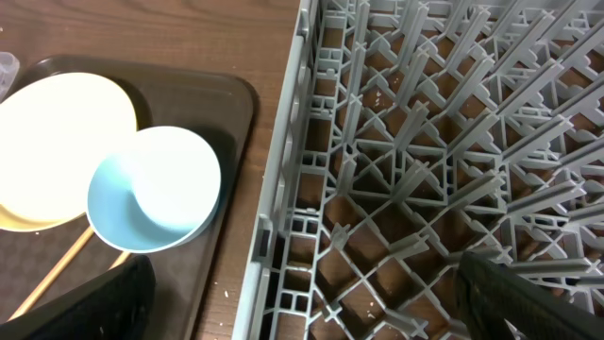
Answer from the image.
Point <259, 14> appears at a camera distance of 0.41 m.
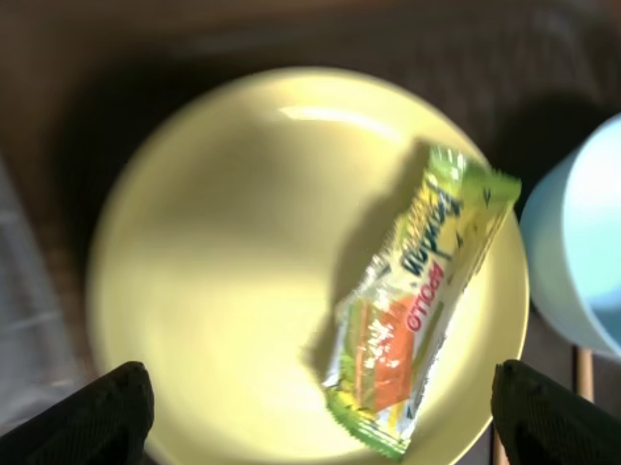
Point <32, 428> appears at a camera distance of 0.06 m.
